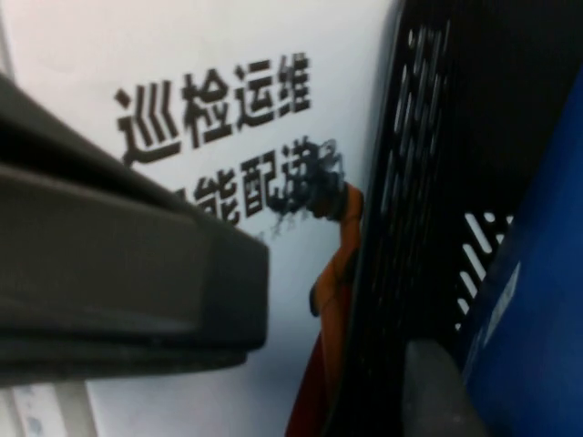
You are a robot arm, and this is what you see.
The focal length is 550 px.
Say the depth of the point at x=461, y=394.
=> It's roughly 8.9 centimetres from the lens.
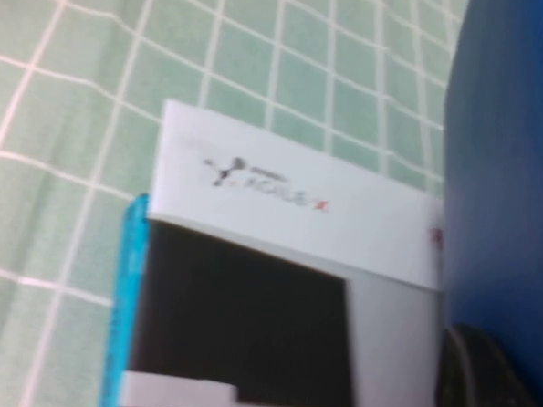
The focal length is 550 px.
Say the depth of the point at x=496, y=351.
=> It's roughly 9.9 centimetres from the lens.
